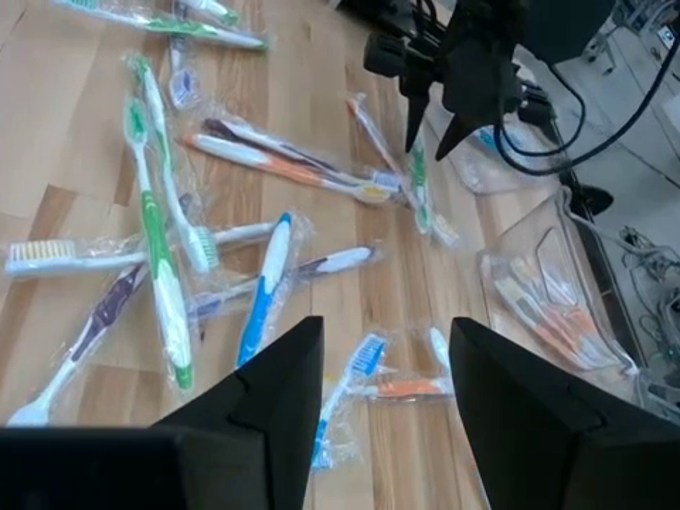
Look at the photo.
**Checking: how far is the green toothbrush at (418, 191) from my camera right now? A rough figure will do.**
Its depth is about 0.45 m.

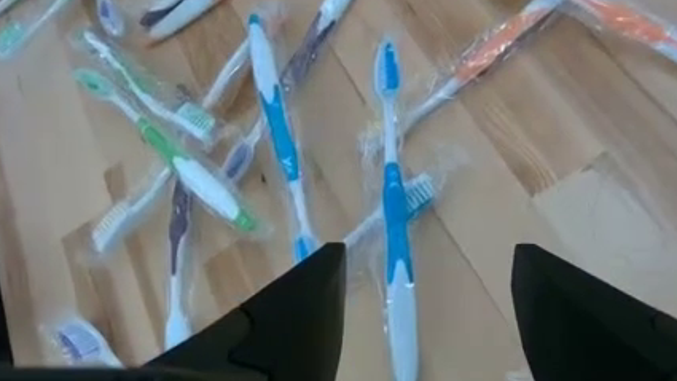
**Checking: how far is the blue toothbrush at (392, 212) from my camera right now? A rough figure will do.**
Its depth is about 0.26 m.

